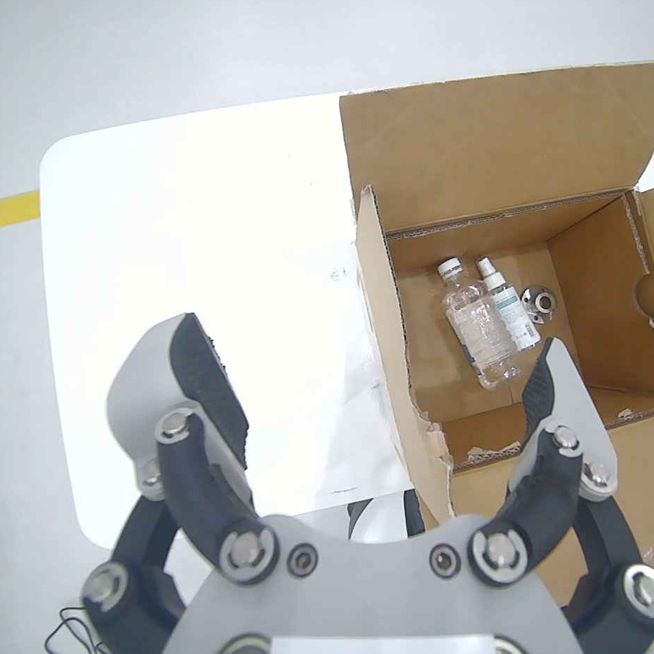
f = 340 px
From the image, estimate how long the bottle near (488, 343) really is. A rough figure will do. Maybe 7 in.
